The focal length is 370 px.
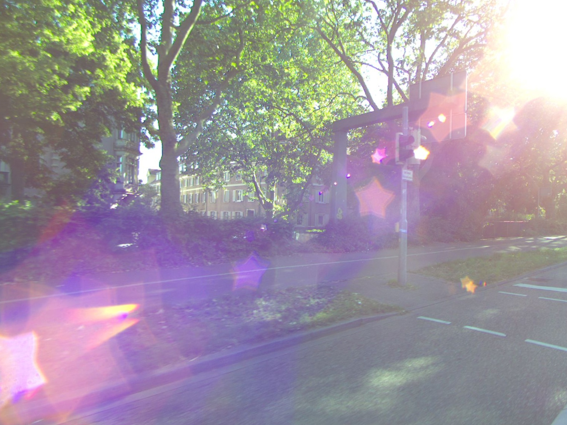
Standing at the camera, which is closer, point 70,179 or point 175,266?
point 175,266

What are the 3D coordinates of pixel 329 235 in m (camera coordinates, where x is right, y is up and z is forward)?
(1.65, -0.78, 13.28)

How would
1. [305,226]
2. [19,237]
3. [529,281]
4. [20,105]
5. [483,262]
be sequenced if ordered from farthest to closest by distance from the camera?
[305,226] > [20,105] > [483,262] > [529,281] > [19,237]

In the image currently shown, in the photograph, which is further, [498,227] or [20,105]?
[498,227]

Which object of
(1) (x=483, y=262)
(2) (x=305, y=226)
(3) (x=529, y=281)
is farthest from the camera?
(2) (x=305, y=226)

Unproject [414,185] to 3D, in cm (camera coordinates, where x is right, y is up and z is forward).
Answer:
(597, 117, 1699)

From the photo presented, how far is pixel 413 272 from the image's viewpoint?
9.02 metres

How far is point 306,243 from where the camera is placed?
13152 millimetres

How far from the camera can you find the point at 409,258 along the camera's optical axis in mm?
11385

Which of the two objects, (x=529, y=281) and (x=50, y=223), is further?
(x=529, y=281)

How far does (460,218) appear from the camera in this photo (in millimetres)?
19220

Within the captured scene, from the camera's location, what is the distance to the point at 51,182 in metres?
25.6

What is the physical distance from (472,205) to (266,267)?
15.3 metres

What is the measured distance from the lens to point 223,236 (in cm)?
1032

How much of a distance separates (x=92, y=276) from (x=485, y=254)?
440 inches

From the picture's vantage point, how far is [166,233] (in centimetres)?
903

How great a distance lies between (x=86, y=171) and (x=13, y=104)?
812 cm

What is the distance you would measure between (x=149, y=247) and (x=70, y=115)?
14.8 metres

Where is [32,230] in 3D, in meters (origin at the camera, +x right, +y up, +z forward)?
(-4.84, -0.34, 7.27)

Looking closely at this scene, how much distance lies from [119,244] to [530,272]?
10.7 m

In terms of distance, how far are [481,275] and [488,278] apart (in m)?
0.25

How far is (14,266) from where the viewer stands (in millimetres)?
7117

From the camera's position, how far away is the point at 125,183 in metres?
32.5
